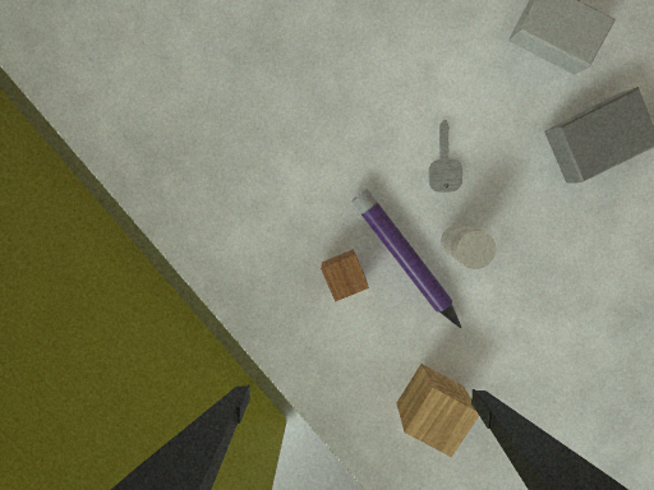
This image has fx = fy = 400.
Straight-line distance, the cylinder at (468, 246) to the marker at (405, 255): 4.7 centimeters.
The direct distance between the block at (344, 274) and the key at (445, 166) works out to 11.2 centimeters.
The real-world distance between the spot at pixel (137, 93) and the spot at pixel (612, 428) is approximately 46.5 centimeters.
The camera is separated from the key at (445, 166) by 29.9 centimeters.
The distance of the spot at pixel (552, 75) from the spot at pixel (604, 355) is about 22.3 centimeters.
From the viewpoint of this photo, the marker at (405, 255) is 29.8 centimeters away.
